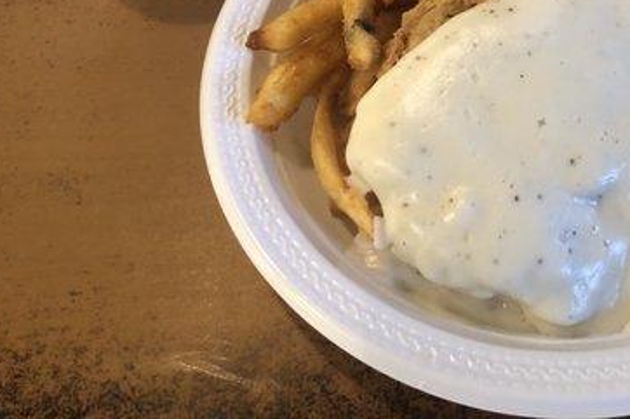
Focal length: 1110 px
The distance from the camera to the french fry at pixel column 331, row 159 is 386 mm.
